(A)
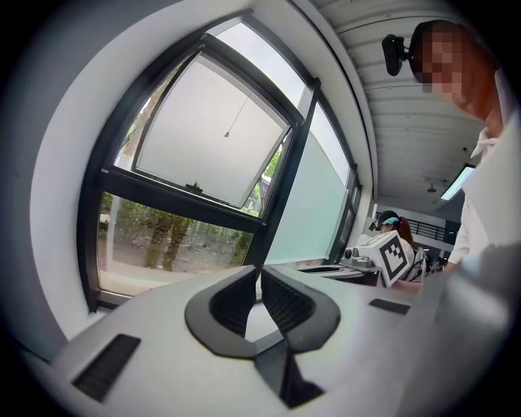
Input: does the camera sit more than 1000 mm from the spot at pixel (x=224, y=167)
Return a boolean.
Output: false
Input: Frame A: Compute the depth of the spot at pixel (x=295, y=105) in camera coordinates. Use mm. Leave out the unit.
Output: 870
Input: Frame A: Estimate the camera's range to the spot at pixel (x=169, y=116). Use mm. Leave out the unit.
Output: 506
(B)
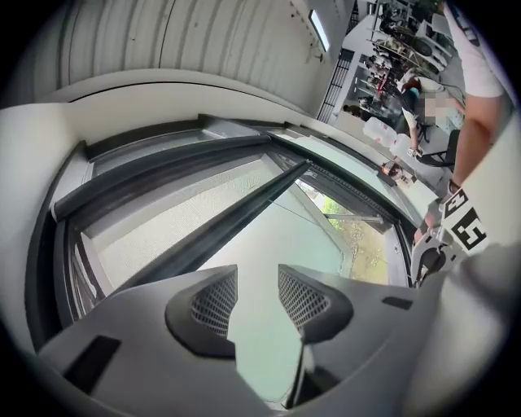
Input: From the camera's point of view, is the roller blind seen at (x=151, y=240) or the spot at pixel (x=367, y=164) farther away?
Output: spot at pixel (x=367, y=164)
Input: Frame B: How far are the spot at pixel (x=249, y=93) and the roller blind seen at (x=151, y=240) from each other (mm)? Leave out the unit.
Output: 1672
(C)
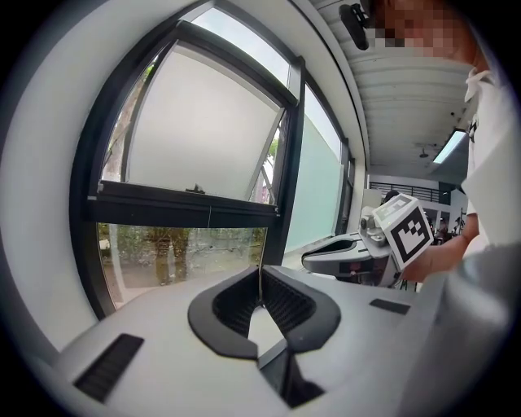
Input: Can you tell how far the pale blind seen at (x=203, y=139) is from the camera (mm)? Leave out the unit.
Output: 601
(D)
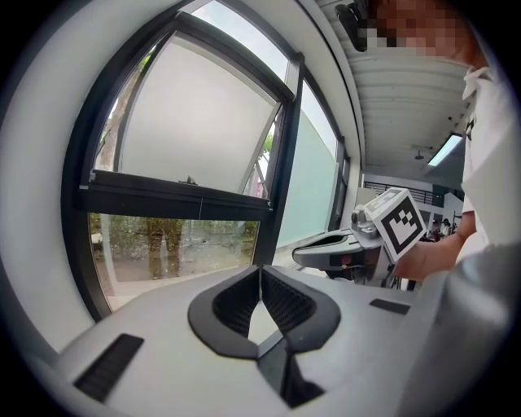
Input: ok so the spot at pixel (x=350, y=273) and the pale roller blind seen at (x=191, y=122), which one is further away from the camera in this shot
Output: pale roller blind seen at (x=191, y=122)
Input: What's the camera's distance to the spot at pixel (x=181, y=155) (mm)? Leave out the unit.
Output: 585
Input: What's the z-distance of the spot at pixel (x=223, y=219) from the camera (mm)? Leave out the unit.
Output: 532
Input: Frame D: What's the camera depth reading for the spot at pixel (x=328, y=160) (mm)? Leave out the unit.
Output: 1610
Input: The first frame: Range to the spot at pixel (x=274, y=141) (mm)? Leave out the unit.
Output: 886
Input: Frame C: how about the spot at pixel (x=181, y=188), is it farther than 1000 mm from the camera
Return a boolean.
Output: false
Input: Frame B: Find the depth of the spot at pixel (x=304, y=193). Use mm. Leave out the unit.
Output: 623
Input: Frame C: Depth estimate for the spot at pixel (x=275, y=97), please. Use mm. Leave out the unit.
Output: 624
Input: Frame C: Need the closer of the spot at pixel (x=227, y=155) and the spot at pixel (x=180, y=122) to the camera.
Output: spot at pixel (x=180, y=122)
